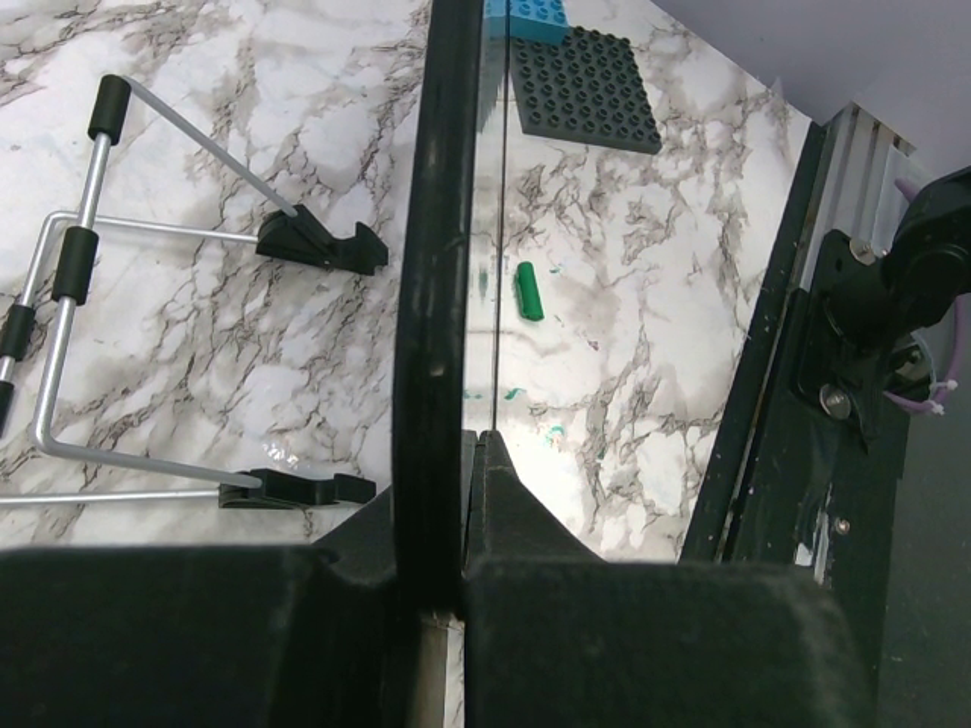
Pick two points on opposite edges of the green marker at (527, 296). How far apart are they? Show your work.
Actual size ~ 4.1 cm
Opposite edges: (521, 264), (533, 321)
Size in the image = sqrt((533 - 521)**2 + (321 - 264)**2) = 58 px
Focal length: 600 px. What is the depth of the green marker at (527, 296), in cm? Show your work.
Distance = focal length * actual size / size in the image = 600 * 4.1 / 58 = 42.4 cm
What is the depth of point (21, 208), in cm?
31.4
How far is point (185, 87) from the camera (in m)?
0.377
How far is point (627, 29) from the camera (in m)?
0.573
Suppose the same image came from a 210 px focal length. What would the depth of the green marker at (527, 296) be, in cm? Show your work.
Distance = focal length * actual size / size in the image = 210 * 4.1 / 58 = 14.8 cm
